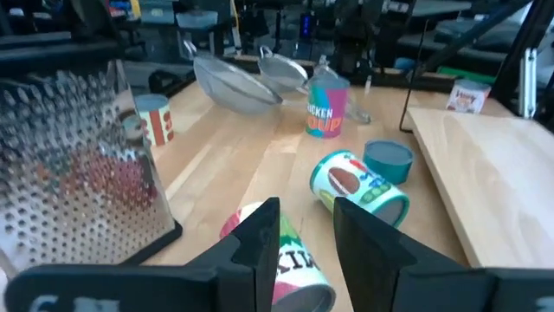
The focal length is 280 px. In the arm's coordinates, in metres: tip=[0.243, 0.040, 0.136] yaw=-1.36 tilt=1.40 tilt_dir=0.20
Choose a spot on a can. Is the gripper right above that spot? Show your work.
Can: pixel (343, 178)
Where the gripper would land: below the picture
Offset right in the picture ≈ 0.059 m
Offset up in the picture ≈ 0.150 m
Picture right, in the arm's axes = (cos(yaw), sin(yaw)) = (cos(-1.36), sin(-1.36)) = (0.209, -0.978)
Picture up, in the arm's axes = (-sin(yaw), cos(yaw)) = (0.978, 0.209)
Move = offset right × picture right + offset up × picture up = 0.059 × (0.209, -0.978) + 0.150 × (0.978, 0.209) = (0.159, -0.026) m
Goal = tip + move = (0.243, 0.040) + (0.159, -0.026) = (0.402, 0.014) m
Distance to move = √(0.159² + (-0.026)²) = 0.161 m
Lined up (within 0.02 m)? 0.161 ≥ 0.02, so no
